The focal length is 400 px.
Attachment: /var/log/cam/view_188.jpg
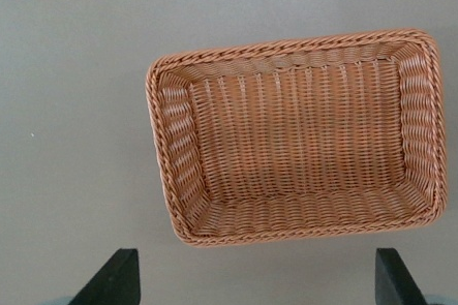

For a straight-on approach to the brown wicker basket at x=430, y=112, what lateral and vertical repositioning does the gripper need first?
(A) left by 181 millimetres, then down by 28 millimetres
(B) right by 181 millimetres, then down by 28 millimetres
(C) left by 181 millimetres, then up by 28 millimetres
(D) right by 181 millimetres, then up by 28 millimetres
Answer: D
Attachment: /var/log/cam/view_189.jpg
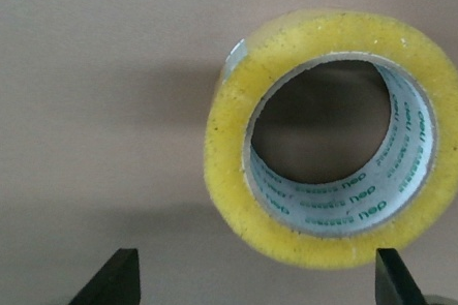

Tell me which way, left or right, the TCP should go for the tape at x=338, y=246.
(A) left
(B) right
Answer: B
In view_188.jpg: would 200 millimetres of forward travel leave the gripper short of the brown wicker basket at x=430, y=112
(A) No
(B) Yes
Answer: B
